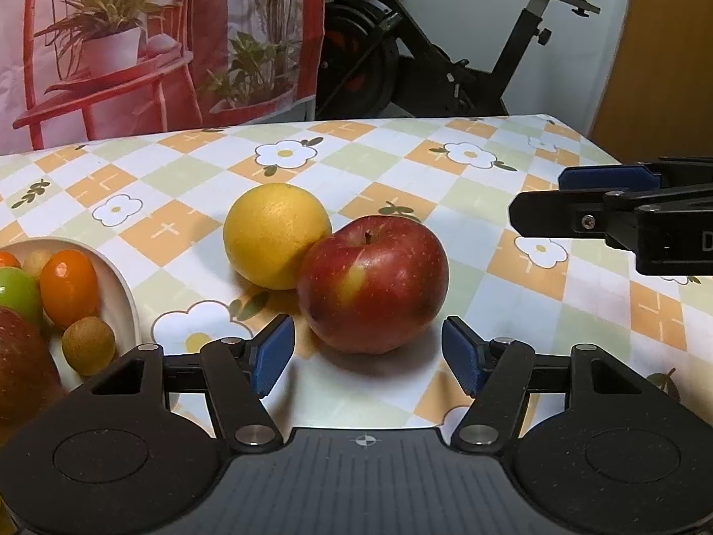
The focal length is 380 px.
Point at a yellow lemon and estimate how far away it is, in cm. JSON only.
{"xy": [273, 223], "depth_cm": 17.7}
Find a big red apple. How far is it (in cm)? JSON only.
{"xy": [372, 285], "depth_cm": 14.5}
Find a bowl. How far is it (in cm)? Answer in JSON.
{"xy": [119, 310], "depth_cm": 15.7}
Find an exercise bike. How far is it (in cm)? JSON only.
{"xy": [364, 72], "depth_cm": 122.5}
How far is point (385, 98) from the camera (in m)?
1.262
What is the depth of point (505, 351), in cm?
9.6
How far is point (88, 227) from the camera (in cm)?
22.6
